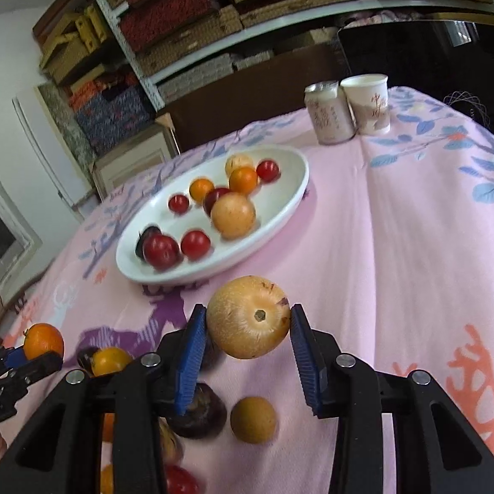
Estimate the real-world distance between the pale yellow fruit at x=248, y=323 and the can at x=327, y=113. -> 33.3 cm
Would the pale yellow fruit go between two walls 2 cm apart? True or false? -> false
How far away from the viewer does the pale yellow fruit sit? -> 11.1 cm
I want to know how far the can is from the camera. -> 32.9 cm
